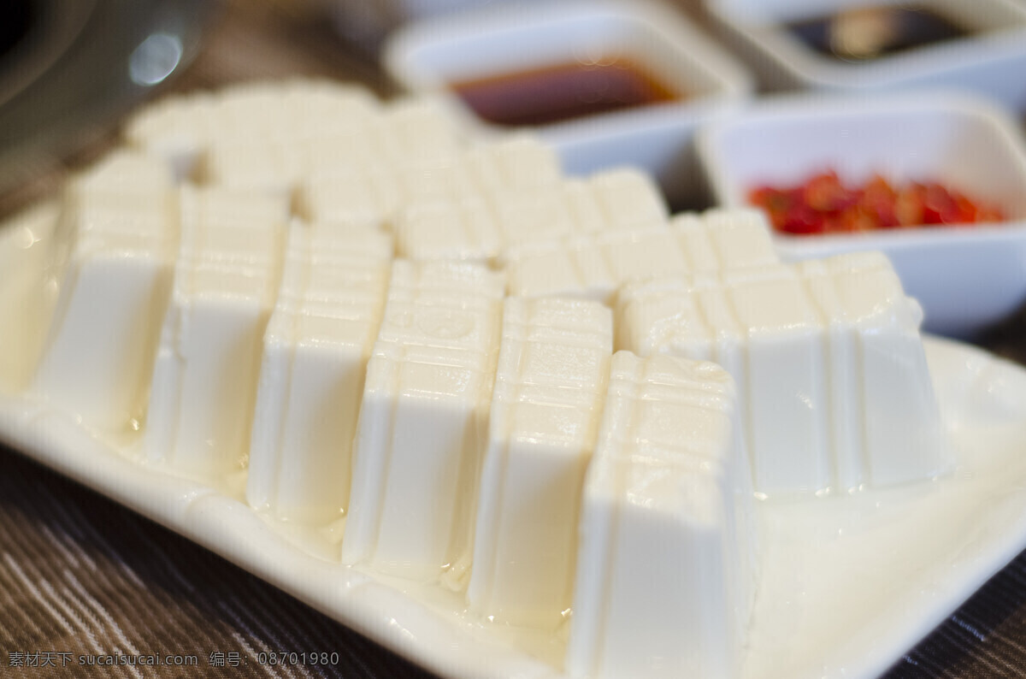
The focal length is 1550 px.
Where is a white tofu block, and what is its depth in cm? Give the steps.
Position in the image: (804, 367)
Opposite edges: (632, 284), (949, 451)
Apparent size = √((949 - 632)² + (451 - 284)²) = 358 px
Physical size ≈ 6.3 cm
Depth = focal length × physical size / apparent size = 1550 × 6.3 / 358 = 27.3 cm
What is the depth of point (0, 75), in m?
0.388
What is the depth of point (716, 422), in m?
0.250
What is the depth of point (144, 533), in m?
0.286
